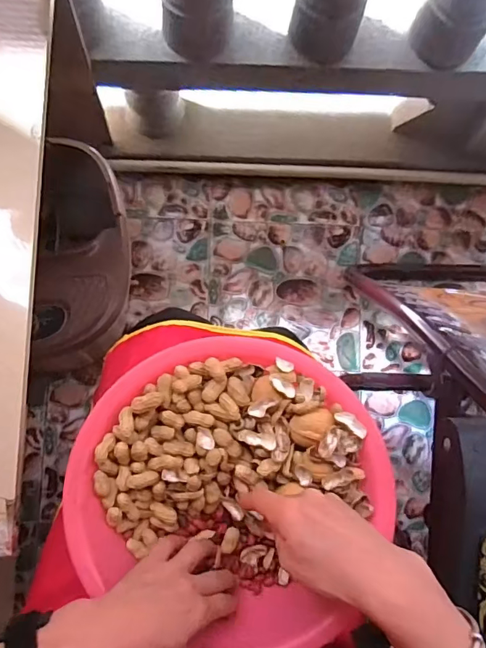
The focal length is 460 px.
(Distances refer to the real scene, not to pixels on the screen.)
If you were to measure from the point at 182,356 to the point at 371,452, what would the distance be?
0.179 meters

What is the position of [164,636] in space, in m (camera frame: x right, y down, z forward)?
(-0.055, 0.221, 0.284)

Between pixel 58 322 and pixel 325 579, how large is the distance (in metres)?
0.525

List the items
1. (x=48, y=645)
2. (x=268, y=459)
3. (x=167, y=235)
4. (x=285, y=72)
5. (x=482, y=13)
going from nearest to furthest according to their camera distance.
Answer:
(x=48, y=645)
(x=268, y=459)
(x=482, y=13)
(x=285, y=72)
(x=167, y=235)

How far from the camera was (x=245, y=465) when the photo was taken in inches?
15.25

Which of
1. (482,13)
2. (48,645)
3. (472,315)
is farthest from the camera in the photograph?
(482,13)

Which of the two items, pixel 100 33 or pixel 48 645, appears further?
pixel 100 33

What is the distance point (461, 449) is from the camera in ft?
1.054

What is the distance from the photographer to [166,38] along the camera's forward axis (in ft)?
2.661

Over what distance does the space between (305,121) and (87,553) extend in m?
0.914

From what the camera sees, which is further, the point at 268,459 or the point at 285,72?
the point at 285,72

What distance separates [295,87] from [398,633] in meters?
0.858

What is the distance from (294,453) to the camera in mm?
381

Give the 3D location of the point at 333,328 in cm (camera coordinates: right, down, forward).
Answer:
(17.3, 2.1, 92.3)

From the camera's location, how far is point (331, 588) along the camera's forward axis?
0.262 m

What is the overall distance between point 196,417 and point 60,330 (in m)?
0.351

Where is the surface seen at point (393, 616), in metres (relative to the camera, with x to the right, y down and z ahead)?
(0.086, 0.170, 0.242)

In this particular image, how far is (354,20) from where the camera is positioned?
795 millimetres

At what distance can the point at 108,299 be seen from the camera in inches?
27.10

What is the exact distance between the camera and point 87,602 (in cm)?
29.0

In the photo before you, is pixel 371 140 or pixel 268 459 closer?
pixel 268 459

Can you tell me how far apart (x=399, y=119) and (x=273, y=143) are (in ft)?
0.803

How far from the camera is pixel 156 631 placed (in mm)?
282
